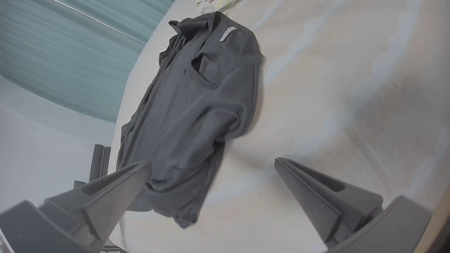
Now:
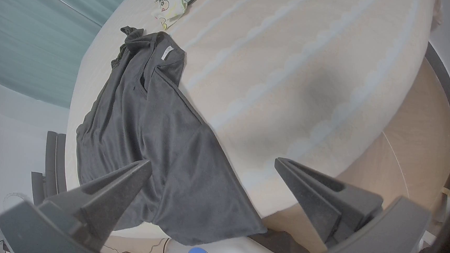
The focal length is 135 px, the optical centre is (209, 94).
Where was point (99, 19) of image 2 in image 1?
[142, 39]
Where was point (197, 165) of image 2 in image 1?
hidden
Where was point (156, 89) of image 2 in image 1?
[220, 85]
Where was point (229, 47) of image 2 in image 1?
[318, 17]
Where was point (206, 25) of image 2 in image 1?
[272, 2]
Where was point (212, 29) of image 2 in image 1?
[283, 4]
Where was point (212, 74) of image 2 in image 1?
[305, 52]
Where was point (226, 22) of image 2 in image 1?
out of view
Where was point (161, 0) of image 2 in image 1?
out of view
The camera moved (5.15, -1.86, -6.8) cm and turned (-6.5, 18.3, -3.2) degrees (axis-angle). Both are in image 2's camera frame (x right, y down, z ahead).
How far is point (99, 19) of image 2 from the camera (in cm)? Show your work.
Match in image 1: (142, 39)
Lens distortion: too large to triangulate
Depth ≈ 111.3 cm
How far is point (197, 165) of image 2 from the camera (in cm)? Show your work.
Match in image 1: hidden, so can't triangulate
Depth ≈ 15.5 cm
